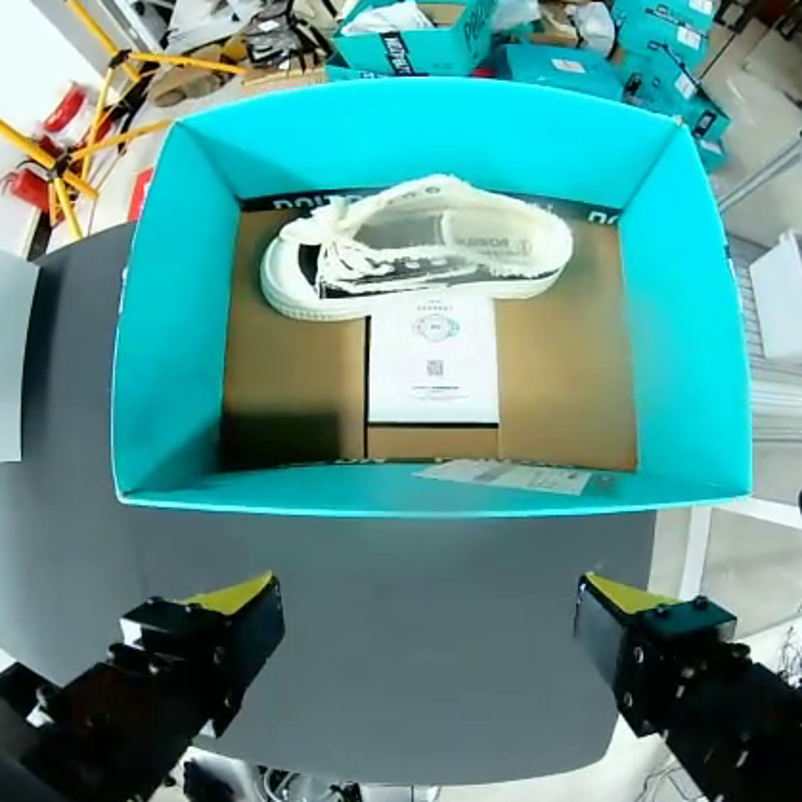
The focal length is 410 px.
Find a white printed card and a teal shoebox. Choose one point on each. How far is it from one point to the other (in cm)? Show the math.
White printed card: at (431, 360), depth ≈ 34.6 cm
Teal shoebox: at (427, 489), depth ≈ 23.3 cm
Difference in the image plane ≈ 9.8 cm
Depth difference = 34.6 − 23.3 = 11.3 cm
Straight-line distance = √(difference in the image plane² + depth difference²) = √(9.8² + 11.3²) = 15.0 cm
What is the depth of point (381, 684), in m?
0.353
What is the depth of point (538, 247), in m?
0.305
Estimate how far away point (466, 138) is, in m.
0.249
